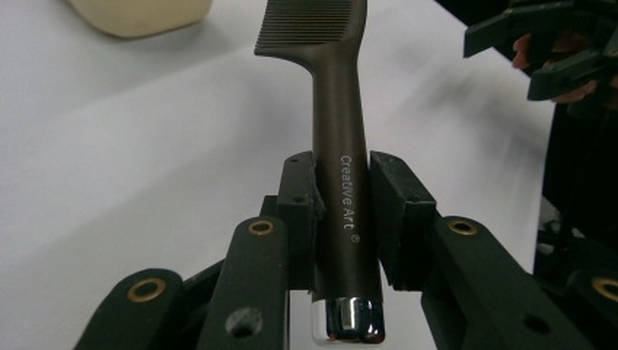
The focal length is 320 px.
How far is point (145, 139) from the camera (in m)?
0.164
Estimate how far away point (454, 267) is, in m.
0.060
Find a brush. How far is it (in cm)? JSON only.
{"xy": [312, 31], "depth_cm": 14.1}
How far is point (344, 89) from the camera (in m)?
0.108
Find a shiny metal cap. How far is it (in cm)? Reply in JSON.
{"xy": [349, 317], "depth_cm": 7.6}
